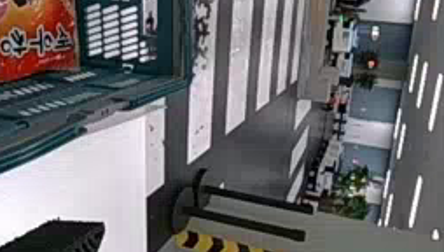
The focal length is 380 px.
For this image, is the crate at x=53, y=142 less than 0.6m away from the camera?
yes
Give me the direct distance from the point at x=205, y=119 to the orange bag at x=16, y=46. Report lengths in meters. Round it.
2.6m
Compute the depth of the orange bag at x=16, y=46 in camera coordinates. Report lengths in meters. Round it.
0.4m
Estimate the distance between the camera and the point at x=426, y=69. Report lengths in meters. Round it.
9.5m
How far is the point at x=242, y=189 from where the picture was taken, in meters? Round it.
4.3m
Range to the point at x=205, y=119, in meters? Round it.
2.9m
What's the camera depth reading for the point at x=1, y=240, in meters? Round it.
0.5m
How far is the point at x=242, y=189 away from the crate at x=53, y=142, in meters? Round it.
4.1m
